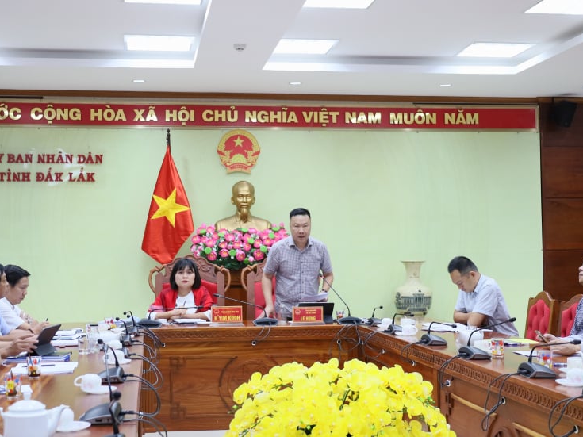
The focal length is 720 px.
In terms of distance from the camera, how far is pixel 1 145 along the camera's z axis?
6859 mm

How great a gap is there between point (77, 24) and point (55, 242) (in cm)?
242

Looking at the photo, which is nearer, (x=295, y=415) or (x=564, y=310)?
(x=295, y=415)

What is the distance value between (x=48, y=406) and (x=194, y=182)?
5018mm

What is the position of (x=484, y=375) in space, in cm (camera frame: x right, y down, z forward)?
(80, 66, 302)

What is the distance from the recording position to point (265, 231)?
684 centimetres

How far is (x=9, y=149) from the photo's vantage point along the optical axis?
22.5 feet

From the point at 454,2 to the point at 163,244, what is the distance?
3529 millimetres

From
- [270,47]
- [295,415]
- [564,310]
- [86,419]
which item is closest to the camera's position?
[295,415]

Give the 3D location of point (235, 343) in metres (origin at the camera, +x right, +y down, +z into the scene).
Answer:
(-0.36, 0.80, 4.61)

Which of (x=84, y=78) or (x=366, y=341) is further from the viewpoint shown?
(x=84, y=78)

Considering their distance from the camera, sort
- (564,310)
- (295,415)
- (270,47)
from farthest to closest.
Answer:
1. (270,47)
2. (564,310)
3. (295,415)

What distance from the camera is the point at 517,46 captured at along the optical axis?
633 cm

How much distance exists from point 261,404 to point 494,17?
4706 millimetres

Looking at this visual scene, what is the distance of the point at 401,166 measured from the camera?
7.52 meters

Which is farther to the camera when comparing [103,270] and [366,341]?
[103,270]

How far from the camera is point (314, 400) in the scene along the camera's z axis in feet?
4.31

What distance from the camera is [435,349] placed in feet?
11.9

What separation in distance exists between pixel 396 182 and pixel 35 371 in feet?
17.3

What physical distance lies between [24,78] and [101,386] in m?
4.69

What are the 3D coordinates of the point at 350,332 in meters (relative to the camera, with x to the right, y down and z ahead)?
(0.39, 0.76, 4.79)

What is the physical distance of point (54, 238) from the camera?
273 inches

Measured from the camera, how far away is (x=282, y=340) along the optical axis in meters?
4.65
